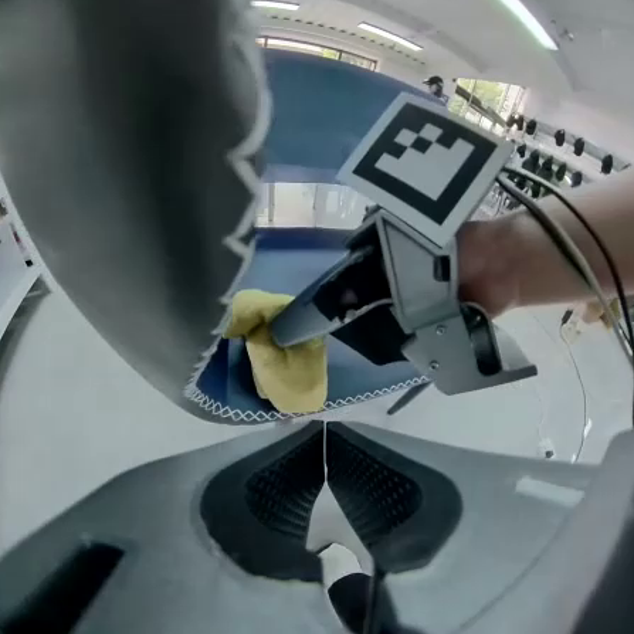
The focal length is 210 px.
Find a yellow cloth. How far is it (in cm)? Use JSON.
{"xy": [290, 379], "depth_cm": 17.8}
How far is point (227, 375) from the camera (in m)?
0.200
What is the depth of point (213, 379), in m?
0.173
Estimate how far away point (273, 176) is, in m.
0.458
